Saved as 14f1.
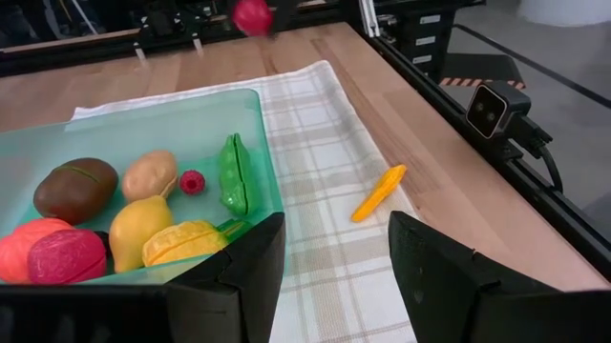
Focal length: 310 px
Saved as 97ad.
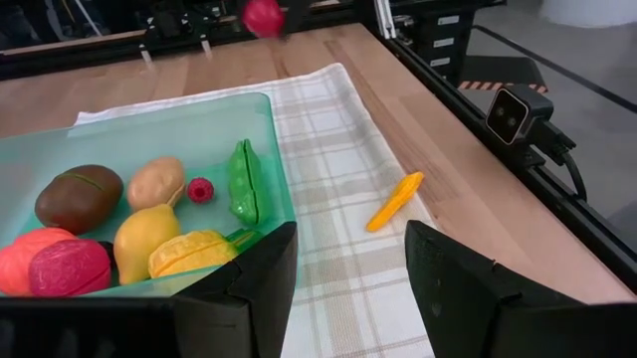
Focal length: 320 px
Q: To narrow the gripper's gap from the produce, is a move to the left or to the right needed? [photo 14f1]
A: Left
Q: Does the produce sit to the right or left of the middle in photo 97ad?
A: Left
